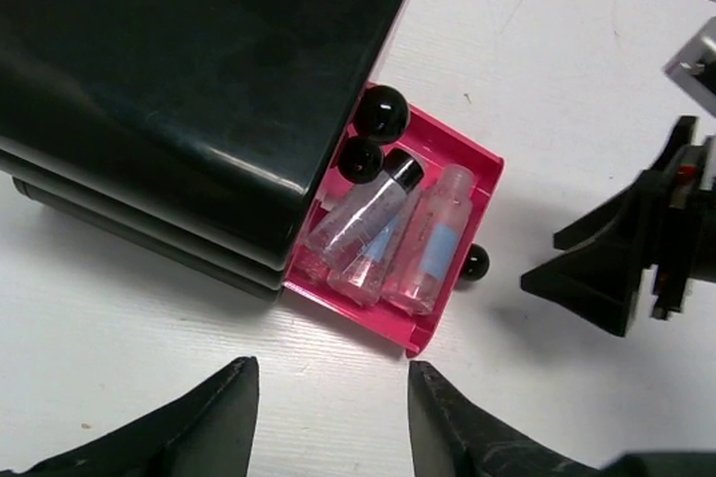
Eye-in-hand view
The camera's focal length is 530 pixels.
What's the sideways correction so the jaws line up with the black box located at (174, 107)?
1: right by 3.0 in
2: left by 3.0 in
Answer:
2
How far must the jaws travel forward to reach the level of the black box located at (174, 107)?
1: 7.7 in
2: 5.5 in
3: 3.9 in
4: 2.8 in
Answer:
2
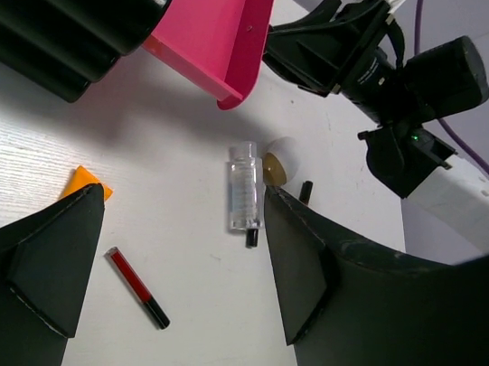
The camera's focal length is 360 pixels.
What's the sideways correction so the jaws line up with the dark-red stick located at (138, 287)?
1: left by 2.1 in
2: right by 2.1 in
Answer:
1
How far must the jaws travel forward to reach the level of the dark-red stick located at (138, 287)?
1: 0.9 in
2: 1.6 in
Answer:
2
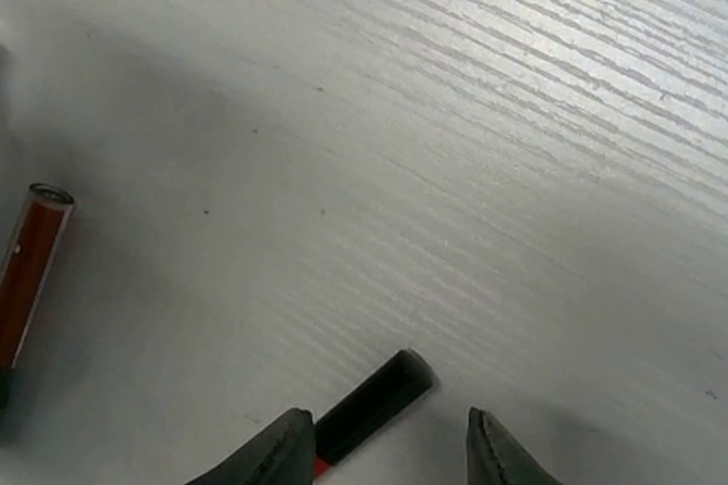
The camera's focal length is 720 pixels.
How far must the jaws travel forward to reach the level of the long red stick located at (375, 403)?
1: 1.3 in
2: 0.7 in
Answer:
1
